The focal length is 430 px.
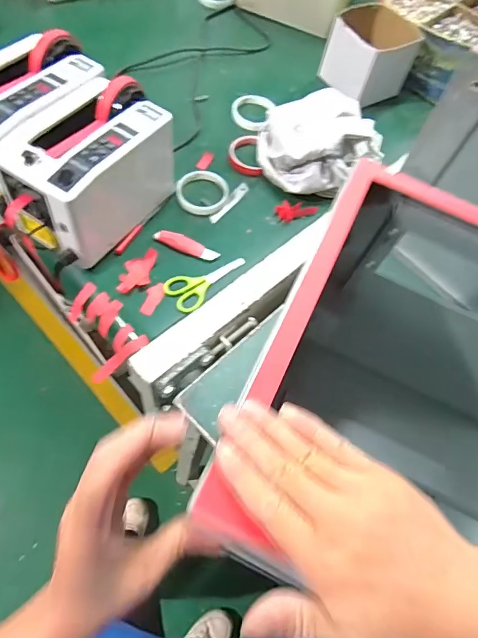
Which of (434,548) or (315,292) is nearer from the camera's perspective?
(434,548)

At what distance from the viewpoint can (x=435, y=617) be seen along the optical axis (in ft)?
0.59

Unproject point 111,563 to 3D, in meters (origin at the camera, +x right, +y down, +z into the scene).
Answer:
(-0.066, 0.126, 0.223)

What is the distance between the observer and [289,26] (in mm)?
1009

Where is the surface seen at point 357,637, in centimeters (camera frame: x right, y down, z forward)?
(5.0, 13.4, 18.2)

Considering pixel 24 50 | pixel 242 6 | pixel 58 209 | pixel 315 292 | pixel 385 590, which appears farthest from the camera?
pixel 242 6

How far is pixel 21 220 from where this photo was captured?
0.63 m

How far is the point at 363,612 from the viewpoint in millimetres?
184

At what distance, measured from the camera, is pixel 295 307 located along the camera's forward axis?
29.2 centimetres

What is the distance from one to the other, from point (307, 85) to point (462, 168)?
483 mm

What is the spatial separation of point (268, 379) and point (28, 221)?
0.52 metres

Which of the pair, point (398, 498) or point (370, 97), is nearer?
point (398, 498)

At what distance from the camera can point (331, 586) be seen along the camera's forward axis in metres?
0.19

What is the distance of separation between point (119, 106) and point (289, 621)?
628 mm

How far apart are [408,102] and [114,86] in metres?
0.64

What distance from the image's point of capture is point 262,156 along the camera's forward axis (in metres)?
0.75

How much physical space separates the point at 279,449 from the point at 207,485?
0.141 feet

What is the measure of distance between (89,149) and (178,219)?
0.19 m

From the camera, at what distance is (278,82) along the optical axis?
0.91 m

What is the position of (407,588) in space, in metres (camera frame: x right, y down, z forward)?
(0.072, 0.115, 0.184)

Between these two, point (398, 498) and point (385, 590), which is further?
point (398, 498)

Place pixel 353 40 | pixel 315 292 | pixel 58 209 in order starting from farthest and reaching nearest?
pixel 353 40 → pixel 58 209 → pixel 315 292

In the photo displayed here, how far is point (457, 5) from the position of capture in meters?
0.90
